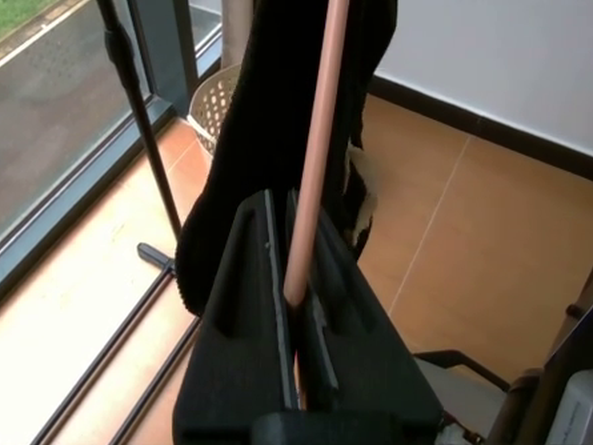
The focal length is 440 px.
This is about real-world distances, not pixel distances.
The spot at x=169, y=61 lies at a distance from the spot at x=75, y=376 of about 1.02 meters.
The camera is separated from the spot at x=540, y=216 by 1.49 meters.
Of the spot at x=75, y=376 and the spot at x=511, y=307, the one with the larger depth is the spot at x=511, y=307.
